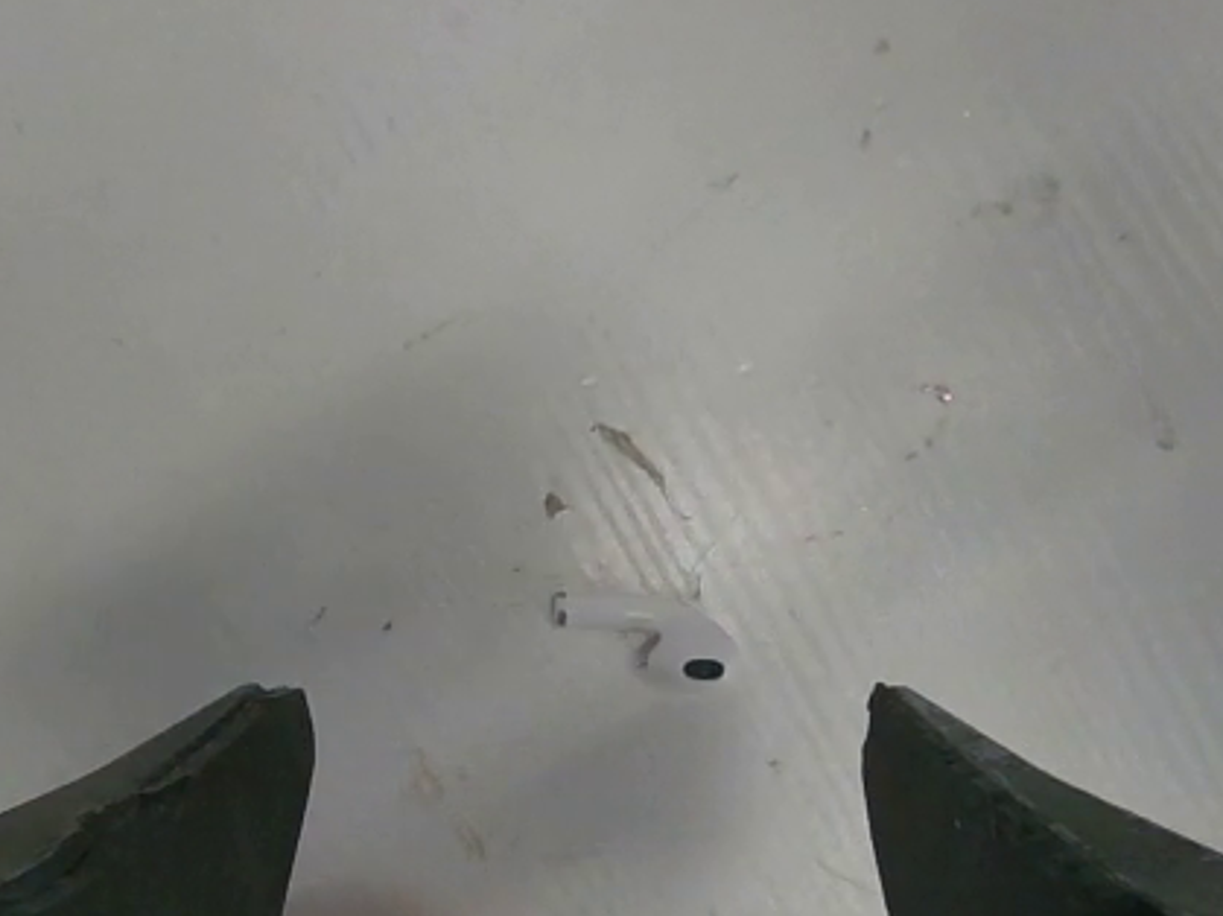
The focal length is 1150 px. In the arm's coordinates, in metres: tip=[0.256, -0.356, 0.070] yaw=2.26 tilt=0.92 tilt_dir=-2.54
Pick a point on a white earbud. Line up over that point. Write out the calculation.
White earbud: pixel (690, 649)
Where the gripper would land: (551, 685)
Gap right in the image ≈ 0.025 m
Gap up in the image ≈ 0.007 m
Image right, in the arm's axes = (cos(yaw), sin(yaw)) = (cos(2.26), sin(2.26)) = (-0.636, 0.772)
Image up, in the arm's axes = (-sin(yaw), cos(yaw)) = (-0.772, -0.636)
Move = gap right × image right + gap up × image up = 0.025 × (-0.636, 0.772) + 0.007 × (-0.772, -0.636) = (-0.021, 0.015) m
Goal = tip + move = (0.256, -0.356) + (-0.021, 0.015) = (0.235, -0.341) m
Distance to move = √((-0.021)² + 0.015²) = 0.026 m
Lined up already (within 0.02 m)? 0.026 ≥ 0.02, so no
